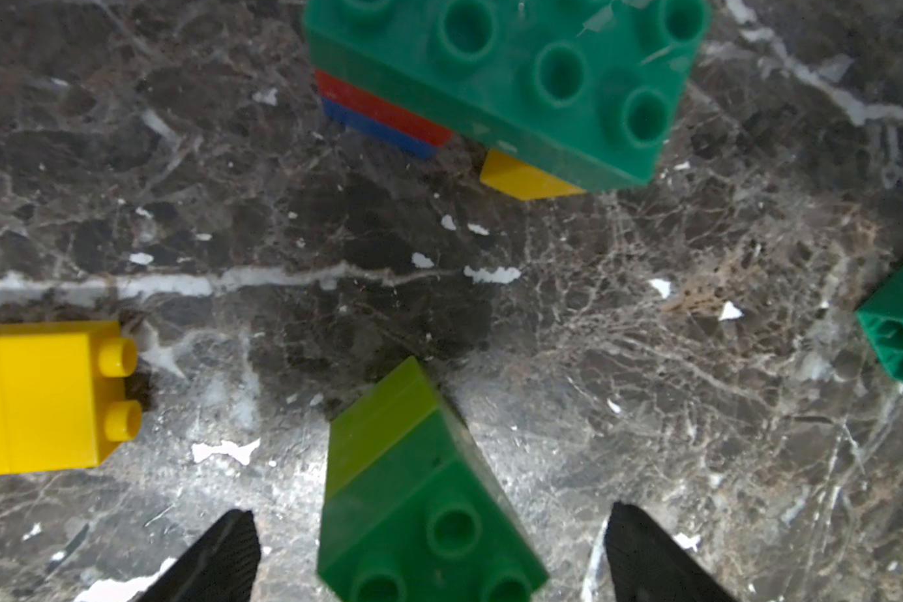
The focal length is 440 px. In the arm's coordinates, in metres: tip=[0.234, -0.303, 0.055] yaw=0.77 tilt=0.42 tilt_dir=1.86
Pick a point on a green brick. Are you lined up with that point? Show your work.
Green brick: pixel (529, 39)
Spot straight below the gripper: (425, 525)
Error right in the image ≈ 0.013 m
Error up in the image ≈ 0.089 m
Image right, in the arm's axes = (cos(yaw), sin(yaw)) = (cos(0.77), sin(0.77)) = (0.718, 0.696)
Image up, in the arm's axes = (-sin(yaw), cos(yaw)) = (-0.696, 0.718)
Move = error right × image right + error up × image up = 0.013 × (0.718, 0.696) + 0.089 × (-0.696, 0.718) = (-0.053, 0.073) m
Goal = tip + move = (0.234, -0.303) + (-0.053, 0.073) = (0.181, -0.230) m
Length of the move = √((-0.053)² + 0.073²) = 0.090 m
Lined up (within 0.02 m)? 0.090 ≥ 0.02, so no
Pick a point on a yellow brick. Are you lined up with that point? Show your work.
Yellow brick: pixel (16, 404)
Spot straight below the gripper: (425, 525)
Error right in the image ≈ -0.093 m
Error up in the image ≈ 0.022 m
Image right, in the arm's axes = (cos(yaw), sin(yaw)) = (cos(0.77), sin(0.77)) = (0.718, 0.696)
Image up, in the arm's axes = (-sin(yaw), cos(yaw)) = (-0.696, 0.718)
Move = error right × image right + error up × image up = -0.093 × (0.718, 0.696) + 0.022 × (-0.696, 0.718) = (-0.082, -0.049) m
Goal = tip + move = (0.234, -0.303) + (-0.082, -0.049) = (0.152, -0.352) m
Length of the move = √((-0.082)² + (-0.049)²) = 0.096 m
Lined up (within 0.02 m)? 0.096 ≥ 0.02, so no
